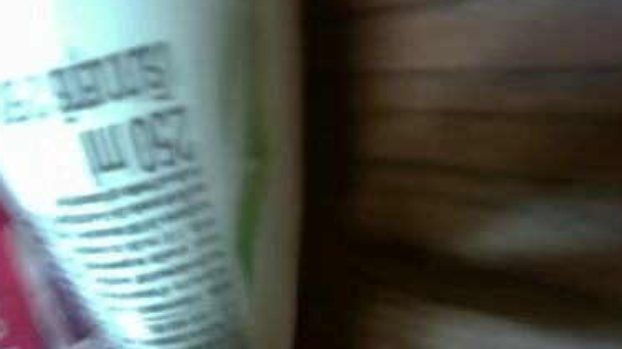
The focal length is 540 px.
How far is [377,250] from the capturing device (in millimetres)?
94

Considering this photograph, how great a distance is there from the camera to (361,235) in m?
0.095

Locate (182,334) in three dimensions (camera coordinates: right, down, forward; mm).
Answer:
(-16, 20, 65)

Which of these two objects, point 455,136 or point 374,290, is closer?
point 455,136

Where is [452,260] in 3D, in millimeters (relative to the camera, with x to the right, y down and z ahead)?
(22, 13, 87)

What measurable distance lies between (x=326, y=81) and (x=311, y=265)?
0.038 metres

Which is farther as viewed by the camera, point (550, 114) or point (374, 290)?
point (374, 290)

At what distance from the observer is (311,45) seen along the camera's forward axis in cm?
8.2

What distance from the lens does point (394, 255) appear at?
9.3 cm

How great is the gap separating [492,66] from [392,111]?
0.050ft

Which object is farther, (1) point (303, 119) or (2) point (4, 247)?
(2) point (4, 247)

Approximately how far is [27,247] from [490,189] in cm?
9.8

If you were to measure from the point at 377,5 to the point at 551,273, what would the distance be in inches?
1.74

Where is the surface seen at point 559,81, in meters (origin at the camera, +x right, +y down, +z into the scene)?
(0.029, -0.011, 0.067)

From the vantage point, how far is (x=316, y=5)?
0.259 feet

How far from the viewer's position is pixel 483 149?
76mm

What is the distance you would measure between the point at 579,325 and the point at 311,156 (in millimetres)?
46

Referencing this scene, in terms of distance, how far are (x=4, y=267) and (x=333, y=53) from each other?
0.087m

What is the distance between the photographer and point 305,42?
0.082 metres

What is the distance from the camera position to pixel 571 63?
6.6 centimetres

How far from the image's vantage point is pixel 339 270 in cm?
10.1
